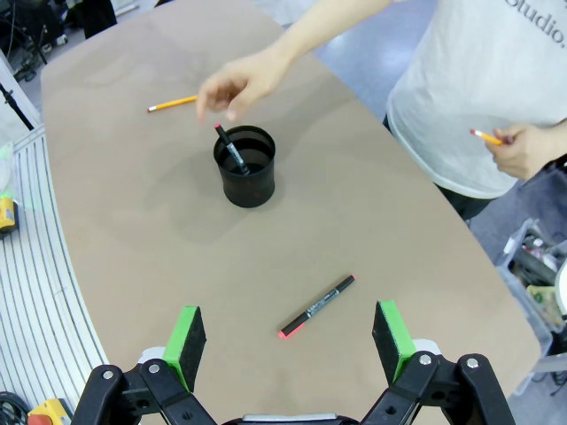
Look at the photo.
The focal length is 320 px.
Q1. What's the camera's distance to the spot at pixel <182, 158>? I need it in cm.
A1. 52.5 centimetres

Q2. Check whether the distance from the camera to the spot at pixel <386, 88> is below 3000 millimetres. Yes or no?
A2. yes

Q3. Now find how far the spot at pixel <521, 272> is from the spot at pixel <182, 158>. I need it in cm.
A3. 159.6 centimetres

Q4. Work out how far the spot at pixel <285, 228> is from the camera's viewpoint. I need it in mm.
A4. 481 millimetres

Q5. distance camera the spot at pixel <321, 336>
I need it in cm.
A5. 42.2 centimetres

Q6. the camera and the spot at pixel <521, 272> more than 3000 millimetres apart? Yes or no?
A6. no

